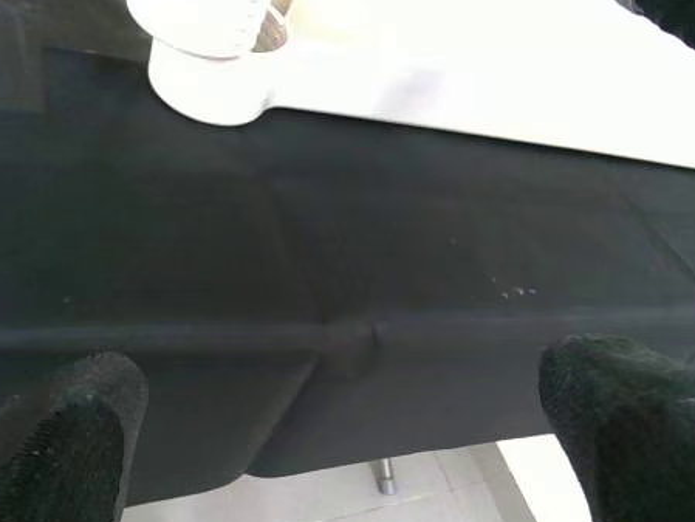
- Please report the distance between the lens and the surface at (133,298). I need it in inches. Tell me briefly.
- Looks like 9.1 inches.
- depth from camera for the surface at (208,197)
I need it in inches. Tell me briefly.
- Its depth is about 11.0 inches.
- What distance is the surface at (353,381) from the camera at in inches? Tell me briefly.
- Looks like 11.3 inches.
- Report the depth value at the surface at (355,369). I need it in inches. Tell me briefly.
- It's roughly 11.0 inches from the lens.
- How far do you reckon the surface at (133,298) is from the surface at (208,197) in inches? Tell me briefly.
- About 2.6 inches apart.
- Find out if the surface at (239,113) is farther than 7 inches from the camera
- yes
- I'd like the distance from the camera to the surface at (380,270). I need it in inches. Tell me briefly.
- 11.5 inches.
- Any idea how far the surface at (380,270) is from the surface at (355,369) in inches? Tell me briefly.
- About 1.8 inches.
